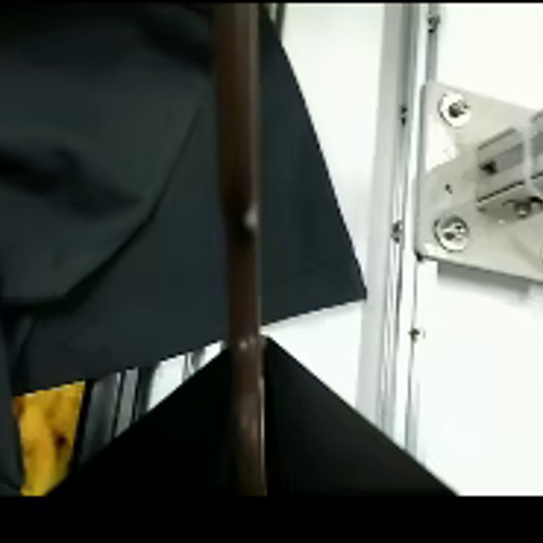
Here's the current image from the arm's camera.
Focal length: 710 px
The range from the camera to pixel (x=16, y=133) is 0.302 m.
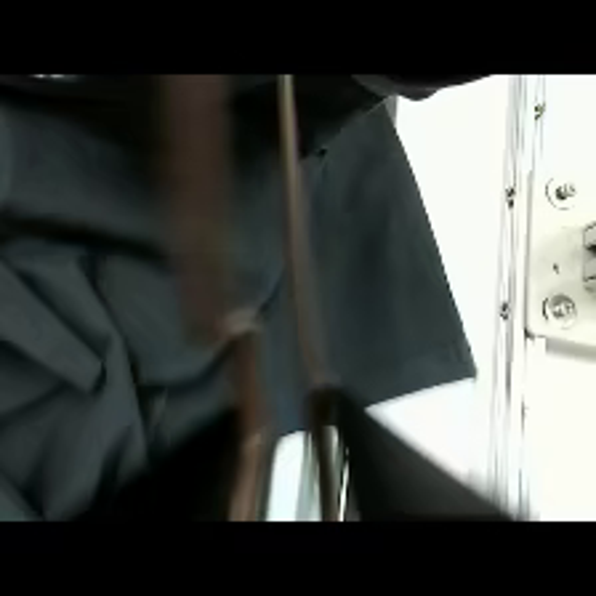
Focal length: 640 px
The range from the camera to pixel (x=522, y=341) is 0.341 m.
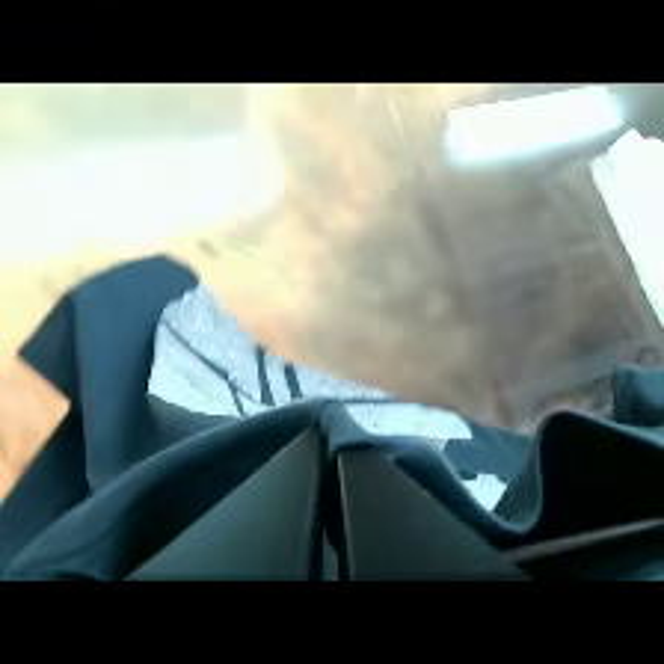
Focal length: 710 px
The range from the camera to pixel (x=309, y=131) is 0.581 m.
